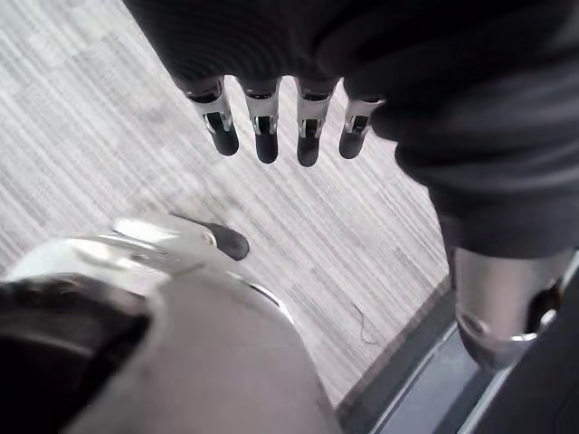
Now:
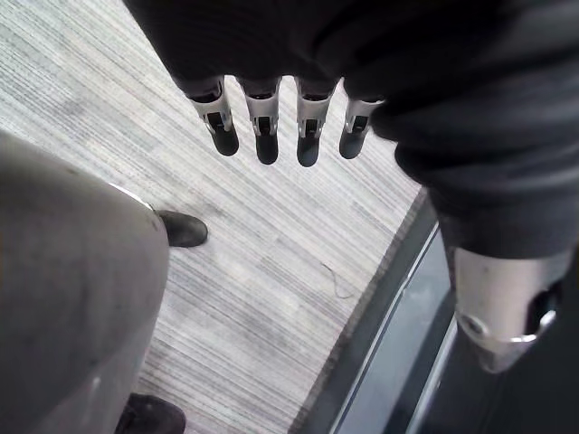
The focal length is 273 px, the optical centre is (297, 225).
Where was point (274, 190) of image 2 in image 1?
[319, 221]
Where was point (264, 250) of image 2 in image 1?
[297, 278]
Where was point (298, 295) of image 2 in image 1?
[323, 330]
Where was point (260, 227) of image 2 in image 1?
[298, 254]
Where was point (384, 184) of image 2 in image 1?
[431, 234]
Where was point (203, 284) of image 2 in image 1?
hidden
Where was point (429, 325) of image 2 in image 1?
[456, 397]
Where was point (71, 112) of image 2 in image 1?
[153, 121]
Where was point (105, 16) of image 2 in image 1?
hidden
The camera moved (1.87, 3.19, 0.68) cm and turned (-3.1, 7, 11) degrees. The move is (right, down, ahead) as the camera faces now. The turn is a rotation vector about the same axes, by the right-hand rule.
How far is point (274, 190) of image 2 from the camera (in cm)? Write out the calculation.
In image 1: (319, 221)
Lens distortion: small
With the camera's turn undone = (319, 221) rotated by (3.1, -7, -11) degrees = (283, 205)
Shift in y = 205 − 190 = 15 px
Pixels from centre = 205 − 225 = -20 px
Depth = (focal length × move down − pixels from centre × move ahead) ÷ shift = (273 × 3.19 − (-20) × 0.68) ÷ 15 = (870.87 − (-13.6)) ÷ 15 = 884.47 ÷ 15 = 59.0 cm
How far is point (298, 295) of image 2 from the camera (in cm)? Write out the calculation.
In image 1: (323, 330)
Lens distortion: small
With the camera's turn undone = (323, 330) rotated by (3.1, -7, -11) degrees = (307, 309)
Shift in y = 309 − 295 = 14 px
Pixels from centre = 309 − 225 = 84 px
Depth = (focal length × move down − pixels from centre × move ahead) ÷ shift = (273 × 3.19 − 84 × 0.68) ÷ 14 = (870.87 − 57.12) ÷ 14 = 813.75 ÷ 14 = 58.1 cm
